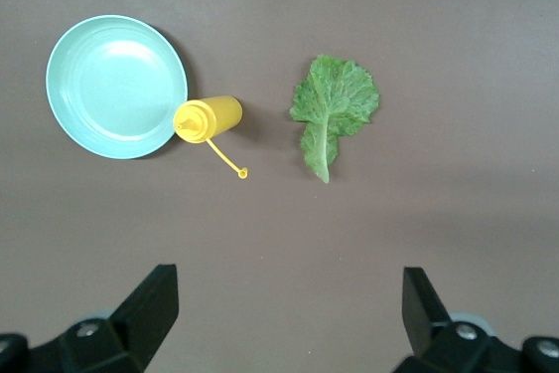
Prompt: Forward distance along the approach axis, fingertips to the leaf?
A) 0.776m B) 0.262m C) 0.541m D) 0.377m
Response: D) 0.377m

Prompt: Forward distance along the approach axis, fingertips to the yellow squeeze bottle?
A) 0.047m B) 0.251m C) 0.082m D) 0.144m
Response: B) 0.251m

Prompt: What is the up/down distance the TCP must travel in the tool frame to align with the leaf?
A) up: 0.070m B) down: 0.070m
Response: A) up: 0.070m

Prompt: What vertical jog, in the tool frame, puts the fingertips in line with the yellow squeeze bottle?
A) down: 0.048m B) up: 0.048m
Response: B) up: 0.048m

